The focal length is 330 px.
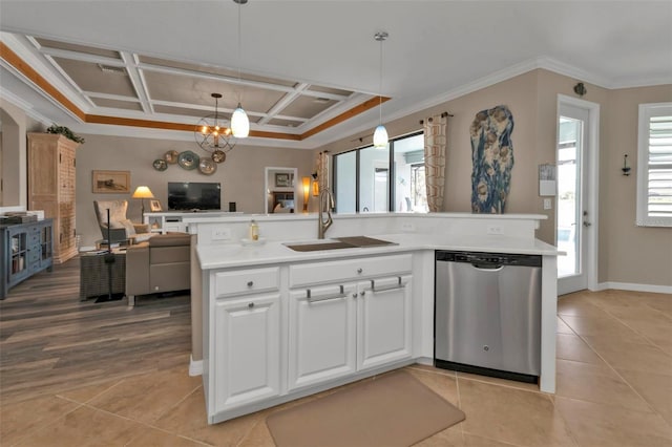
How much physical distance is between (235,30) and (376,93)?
2171 mm

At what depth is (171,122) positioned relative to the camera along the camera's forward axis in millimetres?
7395

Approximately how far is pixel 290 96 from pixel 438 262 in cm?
431

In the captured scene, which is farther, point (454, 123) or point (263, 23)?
point (454, 123)

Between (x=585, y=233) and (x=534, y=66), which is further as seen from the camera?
(x=585, y=233)

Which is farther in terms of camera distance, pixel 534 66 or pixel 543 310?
pixel 534 66

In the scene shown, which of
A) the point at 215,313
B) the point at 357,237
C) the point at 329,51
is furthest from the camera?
the point at 329,51

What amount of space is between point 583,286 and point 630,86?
8.34ft

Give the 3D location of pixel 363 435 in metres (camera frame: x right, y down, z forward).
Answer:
(0.14, 1.07, 1.66)

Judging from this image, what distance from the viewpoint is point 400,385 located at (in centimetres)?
211

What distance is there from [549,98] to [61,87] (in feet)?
22.4

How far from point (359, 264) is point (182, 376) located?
1.42 m

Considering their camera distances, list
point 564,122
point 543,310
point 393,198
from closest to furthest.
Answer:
point 543,310
point 564,122
point 393,198

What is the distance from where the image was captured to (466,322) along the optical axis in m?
2.21

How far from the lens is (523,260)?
2.09 m

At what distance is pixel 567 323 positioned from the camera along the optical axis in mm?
3133

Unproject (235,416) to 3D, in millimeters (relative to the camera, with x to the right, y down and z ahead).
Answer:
(-544, 1045, 1796)

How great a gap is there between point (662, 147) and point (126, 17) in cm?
586

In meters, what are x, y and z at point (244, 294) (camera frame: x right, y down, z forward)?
(-0.49, 0.37, 1.75)

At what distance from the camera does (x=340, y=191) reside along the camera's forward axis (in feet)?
26.2

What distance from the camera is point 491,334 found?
216 centimetres

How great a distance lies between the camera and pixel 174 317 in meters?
3.35

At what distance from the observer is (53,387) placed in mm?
2080
